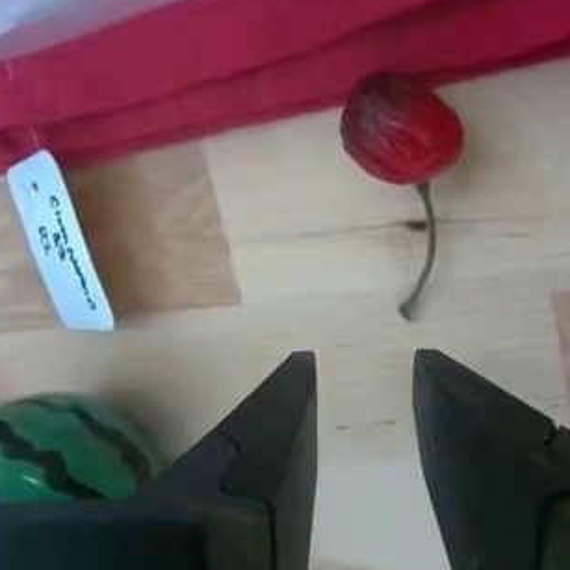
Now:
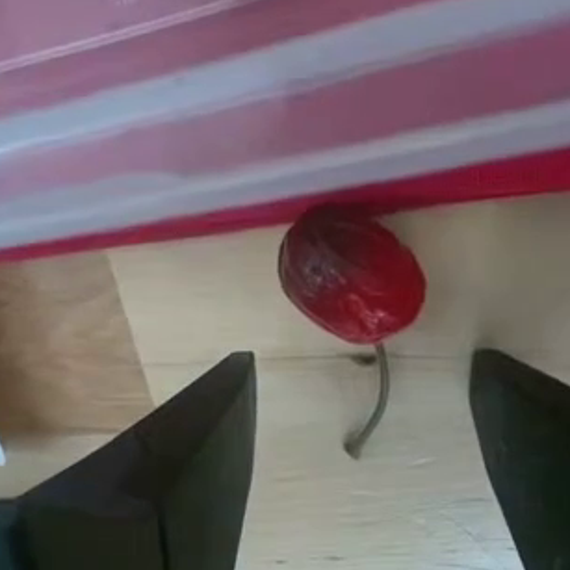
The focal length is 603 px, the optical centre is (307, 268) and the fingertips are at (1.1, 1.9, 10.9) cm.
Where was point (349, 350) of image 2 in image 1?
[403, 215]
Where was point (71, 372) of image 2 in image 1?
[170, 253]
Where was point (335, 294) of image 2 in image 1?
[384, 138]
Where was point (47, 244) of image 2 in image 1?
[154, 135]
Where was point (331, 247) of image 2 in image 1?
[379, 95]
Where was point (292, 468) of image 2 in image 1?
[352, 334]
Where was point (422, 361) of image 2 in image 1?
[472, 224]
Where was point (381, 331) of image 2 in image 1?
[426, 168]
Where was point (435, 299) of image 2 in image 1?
[480, 163]
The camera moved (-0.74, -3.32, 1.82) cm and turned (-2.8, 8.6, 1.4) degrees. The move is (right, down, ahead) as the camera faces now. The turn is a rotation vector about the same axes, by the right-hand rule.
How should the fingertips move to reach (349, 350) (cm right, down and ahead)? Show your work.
Match in image 1: (403, 215)
Lens distortion: small
With the camera's turn undone = (403, 215) rotated by (2.8, -8.6, -1.4) degrees = (310, 185)
Parallax in y = 185 - 350 = -165 px
Pixels from centre = 185 - 268 = -83 px
Depth = (focal length × move down - pixels from centre × move ahead) / parallax = (603 × (-3.32) - (-83) × 1.82) / (-165) = (-2001.96 - (-151.06)) / (-165) = -1850.9 / (-165) = 11.2 cm
Right of the camera = (x - centre x) × depth / focal length = (349 - 307) × 11.2 / 603 = 0.8 cm
Down from the camera = (y - centre y) × depth / focal length = (350 - 268) × 11.2 / 603 = 1.5 cm
From the fingertips = (right, down, depth) - fingertips = (0.8, 1.5, 11.2) - (1.1, 1.9, 10.9) = (-0.3, -0.4, 0.3) cm
Would the fingertips close on that exact spot? yes
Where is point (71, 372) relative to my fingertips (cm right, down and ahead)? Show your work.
Match in image 1: (170, 253)
Lens distortion: small
With the camera's turn undone = (170, 253) rotated by (2.8, -8.6, -1.4) degrees = (70, 227)
Parallax in y = 227 - 372 = -145 px
Pixels from centre = 227 - 268 = -41 px
Depth = (focal length × move down - pixels from centre × move ahead) / parallax = (603 × (-3.32) - (-41) × 1.82) / (-145) = (-2001.96 - (-74.62)) / (-145) = -1927.34 / (-145) = 13.3 cm
Right of the camera = (x - centre x) × depth / focal length = (71 - 307) × 13.3 / 603 = -5.2 cm
Down from the camera = (y - centre y) × depth / focal length = (372 - 268) × 13.3 / 603 = 2.3 cm
From the fingertips = (right, down, depth) - fingertips = (-5.2, 2.3, 13.3) - (1.1, 1.9, 10.9) = (-6.3, 0.4, 2.4) cm
Would the fingertips close on that exact spot? no
